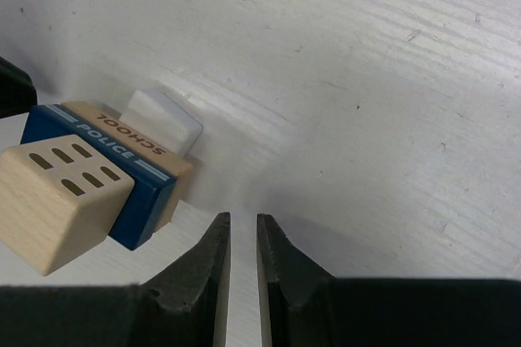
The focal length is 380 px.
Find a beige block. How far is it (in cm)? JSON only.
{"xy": [56, 197], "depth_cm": 10.4}
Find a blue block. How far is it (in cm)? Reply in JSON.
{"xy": [50, 121], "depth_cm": 13.6}
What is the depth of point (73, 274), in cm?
20.5
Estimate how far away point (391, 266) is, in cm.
15.4
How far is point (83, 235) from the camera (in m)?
0.117
